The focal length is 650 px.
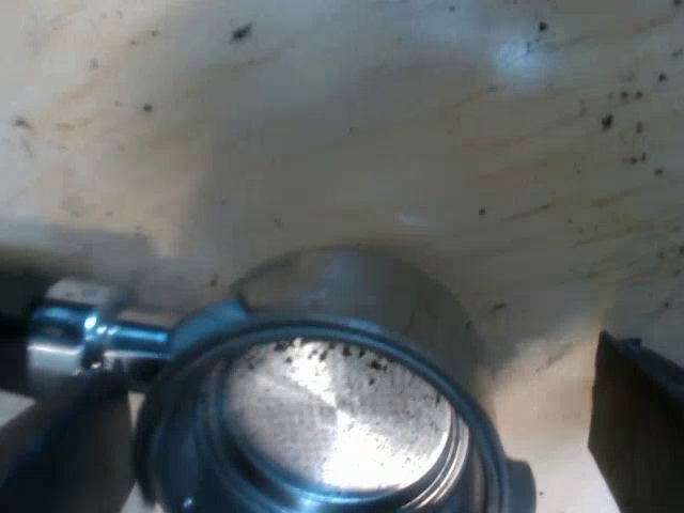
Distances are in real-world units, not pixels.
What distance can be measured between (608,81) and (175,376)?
83 mm

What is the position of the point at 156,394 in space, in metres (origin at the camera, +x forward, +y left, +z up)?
(0.099, 0.029, -0.019)

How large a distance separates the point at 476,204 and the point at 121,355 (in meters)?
0.074

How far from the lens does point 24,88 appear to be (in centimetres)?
13.3

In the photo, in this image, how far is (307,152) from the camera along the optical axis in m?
0.124

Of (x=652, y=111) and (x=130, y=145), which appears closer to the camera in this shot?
(x=652, y=111)

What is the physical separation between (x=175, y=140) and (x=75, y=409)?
0.062 meters

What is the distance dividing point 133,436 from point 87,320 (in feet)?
0.111

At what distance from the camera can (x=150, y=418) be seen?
0.100 m

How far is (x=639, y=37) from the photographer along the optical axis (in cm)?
10.4

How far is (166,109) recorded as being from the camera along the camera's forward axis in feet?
0.418

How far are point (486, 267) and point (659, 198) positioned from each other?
32mm

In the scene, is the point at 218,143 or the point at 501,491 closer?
the point at 501,491

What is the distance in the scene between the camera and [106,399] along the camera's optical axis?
0.092 metres

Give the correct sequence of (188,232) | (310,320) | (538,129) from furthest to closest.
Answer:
(188,232) > (538,129) > (310,320)

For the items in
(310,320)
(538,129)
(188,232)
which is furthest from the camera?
(188,232)

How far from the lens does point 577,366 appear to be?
0.421ft

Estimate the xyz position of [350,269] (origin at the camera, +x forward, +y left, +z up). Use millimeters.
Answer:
(114, 0, 0)

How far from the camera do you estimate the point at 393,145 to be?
0.120 meters

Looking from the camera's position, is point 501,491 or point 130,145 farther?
point 130,145

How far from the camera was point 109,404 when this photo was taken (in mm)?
93

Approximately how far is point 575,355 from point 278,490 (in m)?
0.063

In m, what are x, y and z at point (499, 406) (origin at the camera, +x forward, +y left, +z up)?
(0.136, -0.031, -0.029)
